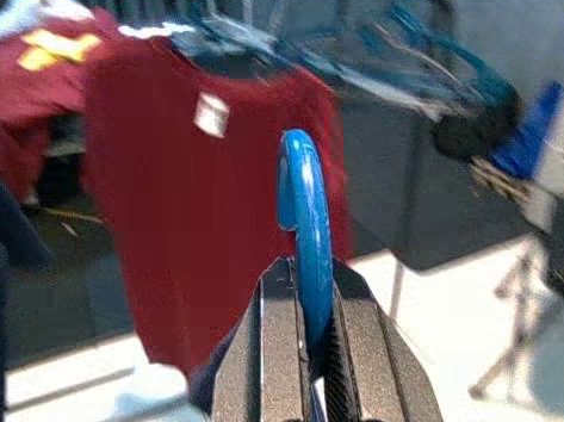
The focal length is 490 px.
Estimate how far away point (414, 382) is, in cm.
7.2
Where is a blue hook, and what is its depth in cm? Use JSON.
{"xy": [303, 206], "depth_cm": 8.6}
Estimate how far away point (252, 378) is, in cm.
7.1
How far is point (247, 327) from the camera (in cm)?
8.0
